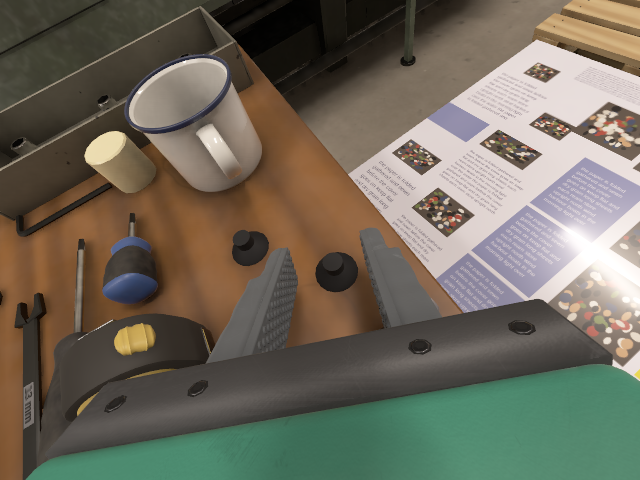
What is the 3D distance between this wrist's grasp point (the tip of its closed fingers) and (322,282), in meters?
0.040

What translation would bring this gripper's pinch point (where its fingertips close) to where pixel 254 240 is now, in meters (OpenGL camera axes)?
(-0.057, 0.010, -0.057)

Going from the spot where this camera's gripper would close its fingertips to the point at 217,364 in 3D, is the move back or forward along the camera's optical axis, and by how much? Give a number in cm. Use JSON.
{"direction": "back", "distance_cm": 10.9}

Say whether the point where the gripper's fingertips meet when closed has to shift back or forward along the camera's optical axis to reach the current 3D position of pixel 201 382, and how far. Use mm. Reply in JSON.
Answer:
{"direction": "back", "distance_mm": 114}

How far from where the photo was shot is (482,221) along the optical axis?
64.2cm

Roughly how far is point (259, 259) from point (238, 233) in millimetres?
26

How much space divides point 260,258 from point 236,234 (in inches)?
1.03

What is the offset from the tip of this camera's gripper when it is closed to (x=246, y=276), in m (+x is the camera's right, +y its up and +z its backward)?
(-0.062, -0.018, -0.054)

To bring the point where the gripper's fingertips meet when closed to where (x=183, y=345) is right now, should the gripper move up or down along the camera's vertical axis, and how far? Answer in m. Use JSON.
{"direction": "down", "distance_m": 0.053}

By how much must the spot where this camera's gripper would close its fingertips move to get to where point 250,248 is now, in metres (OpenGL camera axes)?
(-0.059, 0.003, -0.054)

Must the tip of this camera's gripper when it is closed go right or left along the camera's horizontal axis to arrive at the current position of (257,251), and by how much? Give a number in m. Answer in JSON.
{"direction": "left", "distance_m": 0.054}

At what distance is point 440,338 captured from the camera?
0.066 m

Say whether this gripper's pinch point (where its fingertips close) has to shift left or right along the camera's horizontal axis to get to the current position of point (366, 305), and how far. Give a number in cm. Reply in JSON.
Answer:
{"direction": "right", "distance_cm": 2.7}

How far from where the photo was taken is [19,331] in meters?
0.257

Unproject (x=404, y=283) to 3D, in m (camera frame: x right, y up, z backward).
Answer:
(0.031, -0.016, -0.111)

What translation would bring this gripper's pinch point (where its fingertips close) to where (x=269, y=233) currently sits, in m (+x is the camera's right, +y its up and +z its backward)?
(-0.047, 0.015, -0.068)

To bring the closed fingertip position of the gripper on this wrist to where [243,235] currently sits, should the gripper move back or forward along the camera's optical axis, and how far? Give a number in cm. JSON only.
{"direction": "forward", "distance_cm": 5.0}

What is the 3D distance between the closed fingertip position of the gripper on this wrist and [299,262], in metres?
0.055

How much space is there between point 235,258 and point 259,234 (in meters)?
0.027

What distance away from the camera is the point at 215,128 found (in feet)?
0.769
